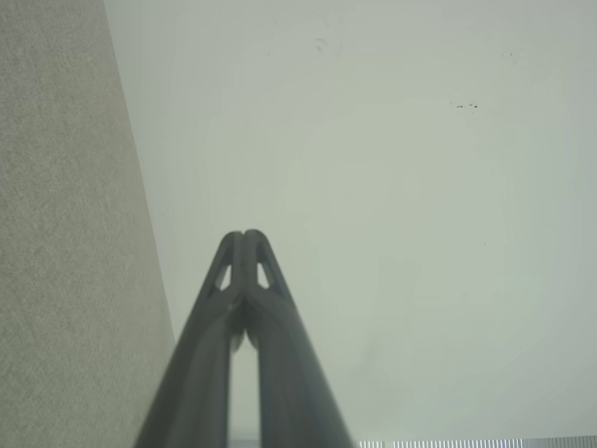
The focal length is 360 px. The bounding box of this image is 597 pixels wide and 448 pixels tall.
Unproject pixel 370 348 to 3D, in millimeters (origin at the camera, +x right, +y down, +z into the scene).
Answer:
(183, 321, 953)

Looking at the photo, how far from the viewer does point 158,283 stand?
1.493 feet

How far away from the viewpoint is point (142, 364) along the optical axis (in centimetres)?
38.4

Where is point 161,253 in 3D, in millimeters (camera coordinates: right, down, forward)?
(-293, 62, 737)

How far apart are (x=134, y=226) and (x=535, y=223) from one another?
783 millimetres

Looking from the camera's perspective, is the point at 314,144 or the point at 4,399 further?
the point at 314,144

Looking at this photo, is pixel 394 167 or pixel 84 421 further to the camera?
pixel 394 167

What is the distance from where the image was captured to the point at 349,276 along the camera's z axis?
82.5 centimetres

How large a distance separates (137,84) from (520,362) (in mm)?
1071

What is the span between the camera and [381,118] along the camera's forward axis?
62.8 cm

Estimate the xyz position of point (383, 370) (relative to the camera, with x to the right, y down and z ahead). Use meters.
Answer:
(0.219, 0.381, 0.963)

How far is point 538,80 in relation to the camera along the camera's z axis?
61.3cm

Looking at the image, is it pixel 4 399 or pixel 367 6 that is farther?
pixel 367 6

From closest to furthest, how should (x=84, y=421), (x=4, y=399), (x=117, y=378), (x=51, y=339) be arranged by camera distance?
(x=4, y=399)
(x=51, y=339)
(x=84, y=421)
(x=117, y=378)

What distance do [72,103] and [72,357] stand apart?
0.188 m

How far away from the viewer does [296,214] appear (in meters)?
0.719

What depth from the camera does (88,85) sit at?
267 mm

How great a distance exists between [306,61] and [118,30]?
11.47 inches

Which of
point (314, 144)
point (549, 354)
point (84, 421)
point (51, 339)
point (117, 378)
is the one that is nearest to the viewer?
point (51, 339)

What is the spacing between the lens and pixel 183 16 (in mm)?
505

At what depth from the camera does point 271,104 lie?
592 mm

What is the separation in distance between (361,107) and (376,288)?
428mm

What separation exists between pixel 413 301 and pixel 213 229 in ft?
1.665
